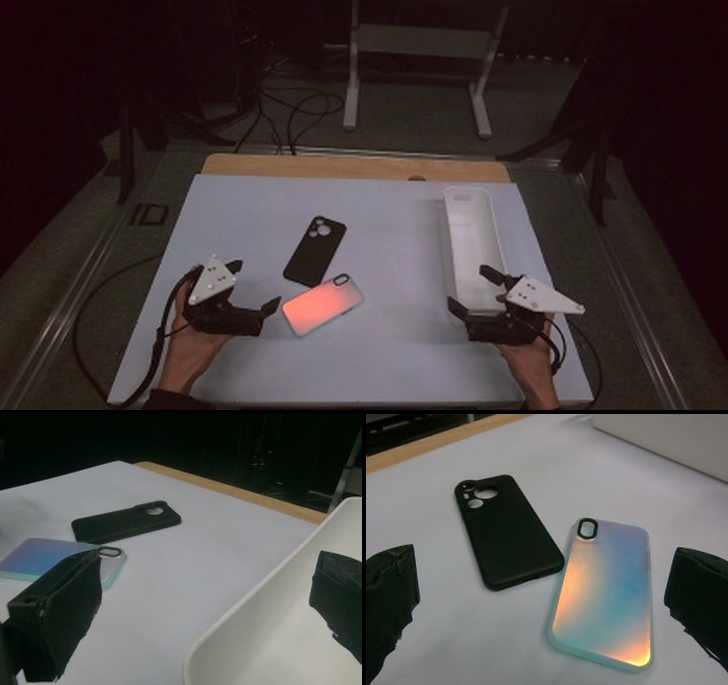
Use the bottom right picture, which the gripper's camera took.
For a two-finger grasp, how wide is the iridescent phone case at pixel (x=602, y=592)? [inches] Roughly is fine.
about 3 inches
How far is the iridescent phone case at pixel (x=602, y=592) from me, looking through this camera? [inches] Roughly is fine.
about 8 inches
